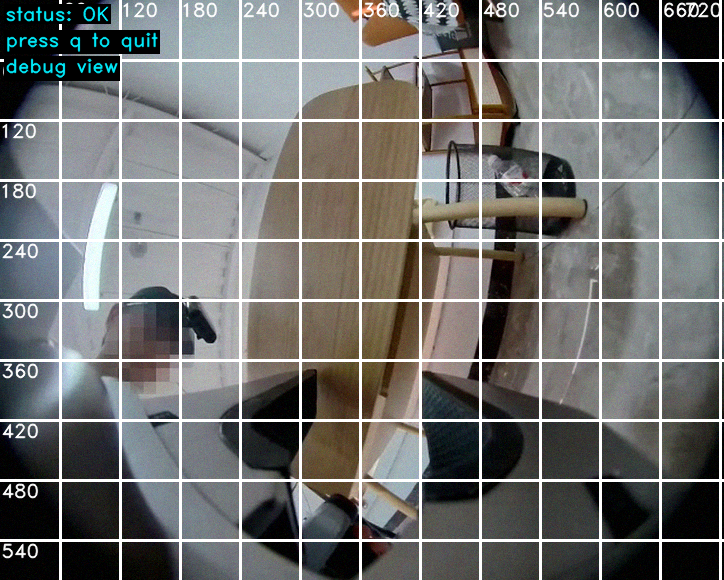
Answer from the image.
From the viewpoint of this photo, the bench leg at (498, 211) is 25.2 cm away.
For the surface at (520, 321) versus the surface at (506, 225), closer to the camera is the surface at (506, 225).
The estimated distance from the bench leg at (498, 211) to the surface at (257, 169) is 290.6 cm.
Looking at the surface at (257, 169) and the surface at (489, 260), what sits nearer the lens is the surface at (489, 260).
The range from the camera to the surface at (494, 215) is 26.1 cm.
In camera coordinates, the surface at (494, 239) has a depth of 63.4 cm.
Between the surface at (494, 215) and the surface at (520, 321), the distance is 40.5 cm.
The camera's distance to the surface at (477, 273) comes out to 66.8 cm.
